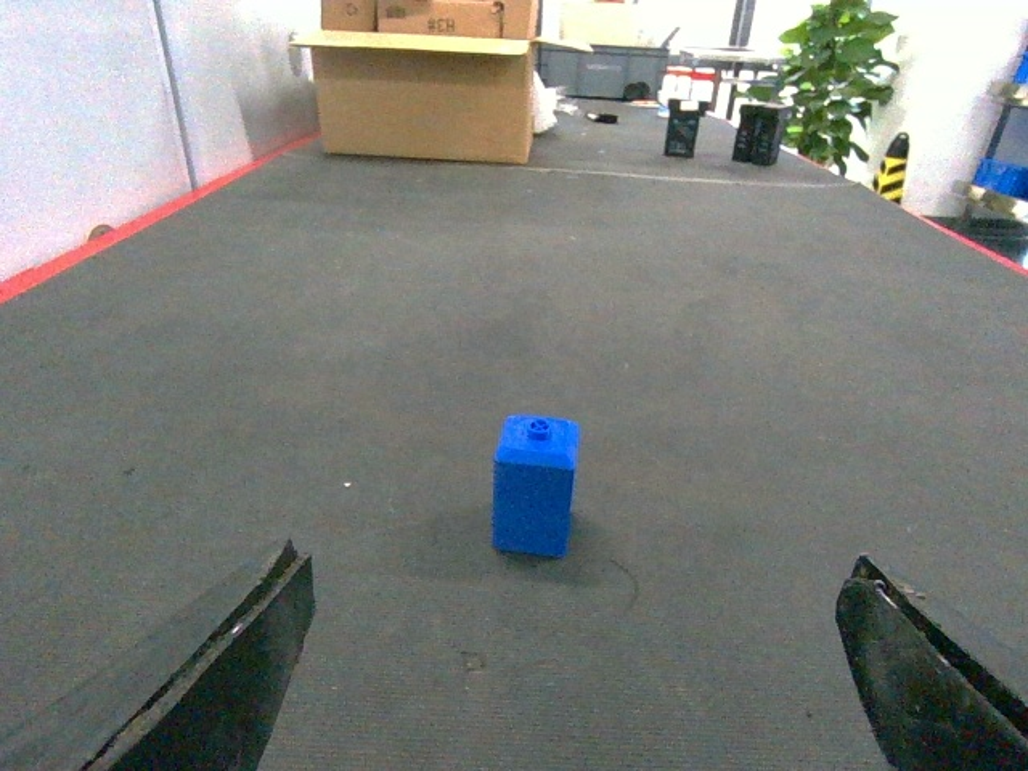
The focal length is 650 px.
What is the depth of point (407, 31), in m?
1.316
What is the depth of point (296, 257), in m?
0.832
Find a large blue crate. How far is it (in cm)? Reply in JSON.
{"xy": [537, 450], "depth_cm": 35.3}
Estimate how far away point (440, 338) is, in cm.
64.3
